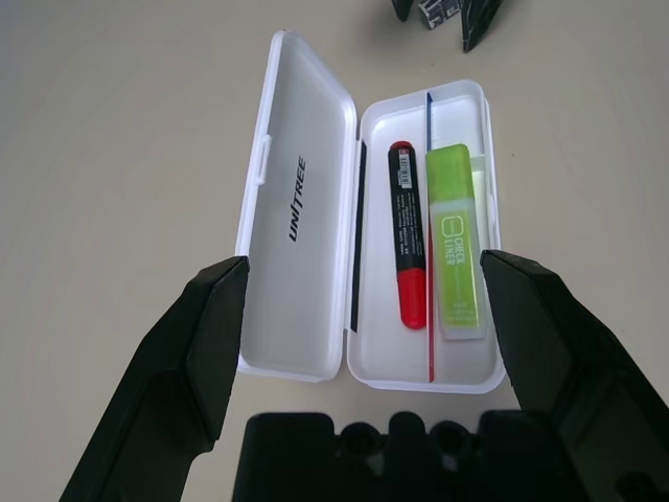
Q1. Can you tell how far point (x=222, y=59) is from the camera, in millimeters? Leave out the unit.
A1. 430

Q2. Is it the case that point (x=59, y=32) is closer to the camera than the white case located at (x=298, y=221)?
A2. No.

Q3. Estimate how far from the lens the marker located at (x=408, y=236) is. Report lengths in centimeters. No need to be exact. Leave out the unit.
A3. 25

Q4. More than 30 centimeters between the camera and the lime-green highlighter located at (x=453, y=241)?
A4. No.

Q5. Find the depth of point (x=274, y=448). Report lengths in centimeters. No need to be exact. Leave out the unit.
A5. 7

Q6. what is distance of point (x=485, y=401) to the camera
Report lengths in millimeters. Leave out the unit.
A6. 211

